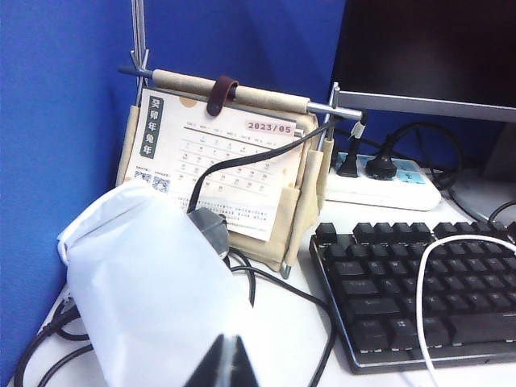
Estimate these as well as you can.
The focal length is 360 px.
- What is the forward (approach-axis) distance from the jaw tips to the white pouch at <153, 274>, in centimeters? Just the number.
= 12.6
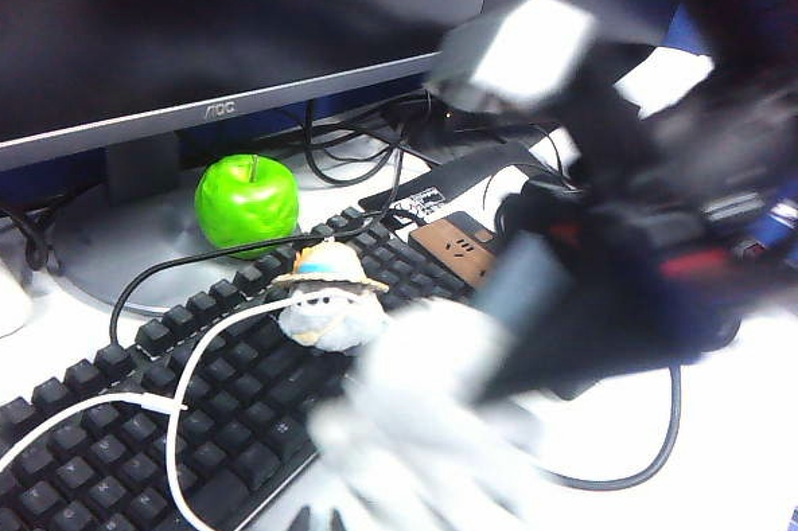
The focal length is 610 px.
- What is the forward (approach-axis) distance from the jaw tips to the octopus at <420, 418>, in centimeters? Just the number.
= 8.6
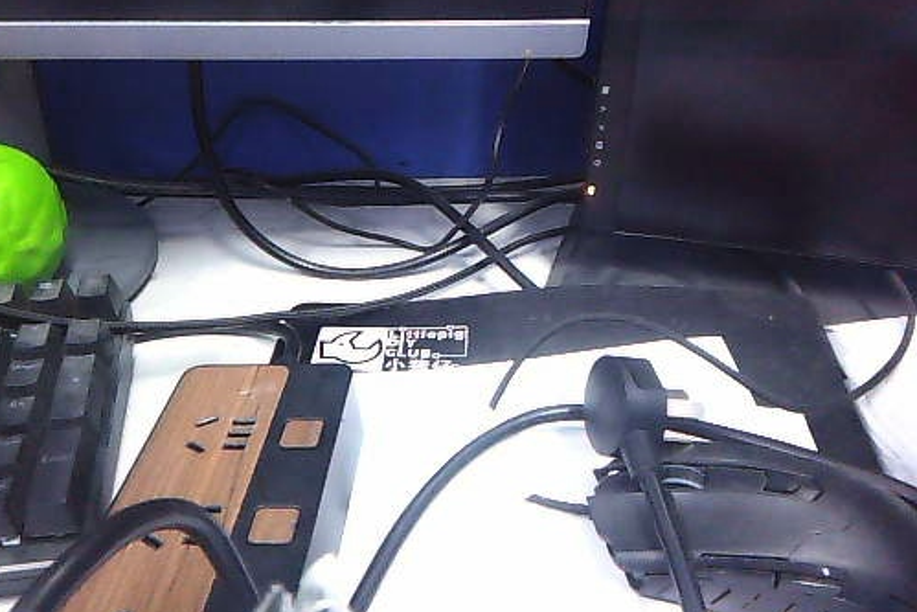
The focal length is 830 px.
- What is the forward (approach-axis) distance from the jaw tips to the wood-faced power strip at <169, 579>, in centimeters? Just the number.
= 9.7
